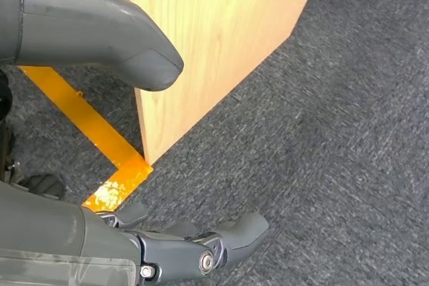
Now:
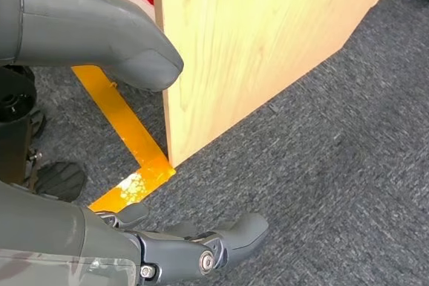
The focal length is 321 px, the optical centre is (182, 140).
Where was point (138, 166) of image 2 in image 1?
[115, 169]
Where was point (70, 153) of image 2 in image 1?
[45, 165]
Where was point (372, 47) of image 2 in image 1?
[316, 32]
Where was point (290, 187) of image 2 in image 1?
[263, 168]
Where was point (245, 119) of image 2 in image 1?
[212, 110]
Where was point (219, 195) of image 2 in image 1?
[198, 185]
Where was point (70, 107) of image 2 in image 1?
[38, 120]
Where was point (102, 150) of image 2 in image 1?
[76, 158]
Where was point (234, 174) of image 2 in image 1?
[210, 163]
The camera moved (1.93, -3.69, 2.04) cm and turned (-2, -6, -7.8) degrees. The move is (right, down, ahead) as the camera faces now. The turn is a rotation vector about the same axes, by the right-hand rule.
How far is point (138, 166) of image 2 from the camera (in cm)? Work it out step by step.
Match in image 1: (115, 169)
Lens distortion: small
Without the rotation = (115, 169) rotated by (2, 6, 7.8) degrees = (147, 150)
Shift in y = 150 − 166 = -16 px
Pixels from centre = 150 − 140 = 10 px
Depth = (focal length × move down − pixels from centre × move ahead) / shift = (321 × (-3.69) − 10 × 2.04) / (-16) = (-1184.49 − 20.4) / (-16) = -1204.89 / (-16) = 75.3 cm
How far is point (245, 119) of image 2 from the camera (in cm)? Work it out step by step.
Match in image 1: (212, 110)
Lens distortion: small
Without the rotation = (212, 110) rotated by (2, 6, 7.8) degrees = (251, 105)
Shift in y = 105 − 119 = -14 px
Pixels from centre = 105 − 140 = -35 px
Depth = (focal length × move down − pixels from centre × move ahead) / shift = (321 × (-3.69) − (-35) × 2.04) / (-14) = (-1184.49 − (-71.4)) / (-14) = -1113.09 / (-14) = 79.5 cm
